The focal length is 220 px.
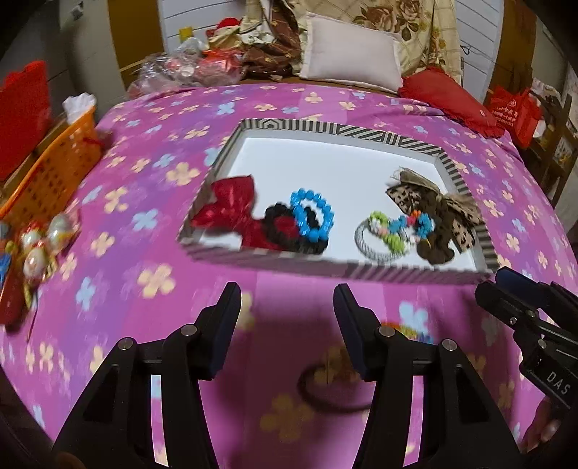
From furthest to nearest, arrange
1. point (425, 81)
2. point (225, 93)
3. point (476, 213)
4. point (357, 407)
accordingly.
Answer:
point (425, 81) > point (225, 93) > point (476, 213) > point (357, 407)

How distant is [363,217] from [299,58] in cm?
76.9

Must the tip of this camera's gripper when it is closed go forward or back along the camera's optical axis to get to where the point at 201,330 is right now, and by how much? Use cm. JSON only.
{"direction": "back", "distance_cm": 5.1}

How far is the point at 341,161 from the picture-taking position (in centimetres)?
29.3

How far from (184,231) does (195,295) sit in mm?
59

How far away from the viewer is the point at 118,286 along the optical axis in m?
0.19

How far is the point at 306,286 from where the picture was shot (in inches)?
7.58

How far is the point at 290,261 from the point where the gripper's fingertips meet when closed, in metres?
0.05

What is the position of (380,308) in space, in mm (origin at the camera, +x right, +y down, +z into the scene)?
(85, 65, 178)

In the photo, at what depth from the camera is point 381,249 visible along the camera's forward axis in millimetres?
211

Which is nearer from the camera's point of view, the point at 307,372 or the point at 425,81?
the point at 307,372

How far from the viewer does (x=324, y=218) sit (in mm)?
224

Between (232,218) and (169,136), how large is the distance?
0.952 ft

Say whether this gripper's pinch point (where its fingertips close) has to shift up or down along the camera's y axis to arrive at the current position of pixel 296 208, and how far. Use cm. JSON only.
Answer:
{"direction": "up", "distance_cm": 6.2}

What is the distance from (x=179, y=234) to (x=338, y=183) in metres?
0.19

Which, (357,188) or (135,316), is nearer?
(135,316)

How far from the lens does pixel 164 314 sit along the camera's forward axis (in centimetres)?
17.3

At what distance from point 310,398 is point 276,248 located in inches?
5.08

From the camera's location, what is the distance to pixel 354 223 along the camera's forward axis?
0.760 ft

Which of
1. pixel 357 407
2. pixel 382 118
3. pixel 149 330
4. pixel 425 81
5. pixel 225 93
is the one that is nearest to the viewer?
pixel 357 407

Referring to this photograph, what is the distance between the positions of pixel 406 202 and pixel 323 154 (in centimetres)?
13.3

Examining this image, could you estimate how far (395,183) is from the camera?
27.2 cm

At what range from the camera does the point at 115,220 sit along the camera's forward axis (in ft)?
0.78

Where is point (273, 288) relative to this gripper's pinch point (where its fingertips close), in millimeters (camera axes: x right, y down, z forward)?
(-11, 12, 61)

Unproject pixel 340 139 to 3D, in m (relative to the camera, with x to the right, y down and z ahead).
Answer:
(0.083, -0.147, 0.310)

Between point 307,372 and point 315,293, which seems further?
point 315,293

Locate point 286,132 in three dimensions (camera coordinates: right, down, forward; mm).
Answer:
(2, -158, 314)
